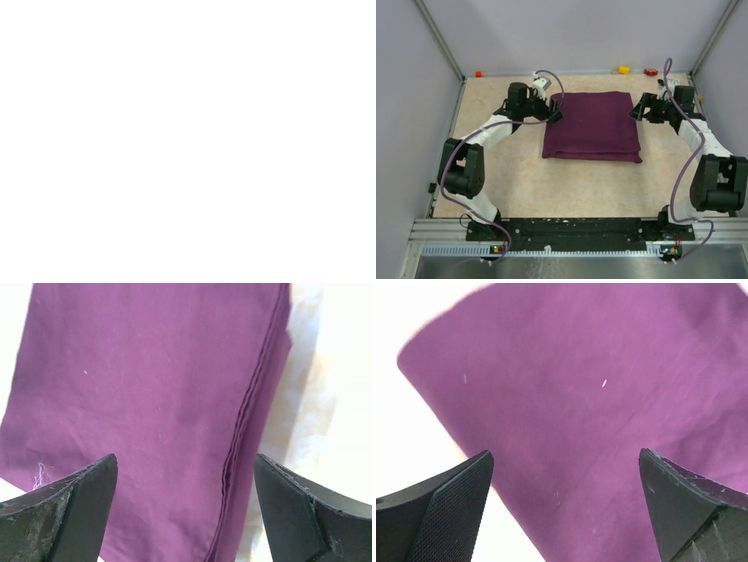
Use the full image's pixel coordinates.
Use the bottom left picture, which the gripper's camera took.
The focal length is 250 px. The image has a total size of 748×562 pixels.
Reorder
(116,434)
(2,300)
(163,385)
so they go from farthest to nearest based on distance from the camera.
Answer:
(2,300)
(116,434)
(163,385)

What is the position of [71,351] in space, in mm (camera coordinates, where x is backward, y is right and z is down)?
(-319, -144, -90)

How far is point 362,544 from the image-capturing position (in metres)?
0.06

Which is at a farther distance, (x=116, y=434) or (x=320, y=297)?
(x=116, y=434)

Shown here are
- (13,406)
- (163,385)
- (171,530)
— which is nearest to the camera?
(171,530)

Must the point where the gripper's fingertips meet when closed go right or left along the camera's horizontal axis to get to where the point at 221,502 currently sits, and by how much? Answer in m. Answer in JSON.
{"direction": "right", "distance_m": 0.028}

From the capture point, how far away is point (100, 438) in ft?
0.98

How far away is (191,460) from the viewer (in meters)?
0.22

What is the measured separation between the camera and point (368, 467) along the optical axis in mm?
210

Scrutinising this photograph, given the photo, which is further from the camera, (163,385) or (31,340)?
(31,340)

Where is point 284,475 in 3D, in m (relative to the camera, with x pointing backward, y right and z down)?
(-0.105, 0.042, 0.022)

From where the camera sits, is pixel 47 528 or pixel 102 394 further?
pixel 102 394

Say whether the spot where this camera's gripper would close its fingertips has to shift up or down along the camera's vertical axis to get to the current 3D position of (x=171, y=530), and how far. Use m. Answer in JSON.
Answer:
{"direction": "down", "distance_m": 0.078}

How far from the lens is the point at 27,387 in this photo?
0.36 metres

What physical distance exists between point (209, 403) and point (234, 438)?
4.0 cm

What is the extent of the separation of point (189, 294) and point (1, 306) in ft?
1.76

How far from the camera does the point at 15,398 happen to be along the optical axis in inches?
14.47

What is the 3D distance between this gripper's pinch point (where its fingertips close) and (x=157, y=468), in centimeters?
11.8

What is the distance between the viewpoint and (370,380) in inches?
8.33

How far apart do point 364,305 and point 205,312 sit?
0.14 meters

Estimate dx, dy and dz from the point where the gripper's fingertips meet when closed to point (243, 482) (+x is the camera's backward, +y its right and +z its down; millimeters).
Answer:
(-54, 47, 27)

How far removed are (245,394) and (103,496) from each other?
11.7 cm

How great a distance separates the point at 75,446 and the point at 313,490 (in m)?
0.29

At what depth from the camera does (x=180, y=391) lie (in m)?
0.24

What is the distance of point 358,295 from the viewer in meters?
0.22

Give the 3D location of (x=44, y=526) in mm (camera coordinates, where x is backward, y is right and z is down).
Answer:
(-74, -42, 31)

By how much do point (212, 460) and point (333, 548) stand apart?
13.3cm
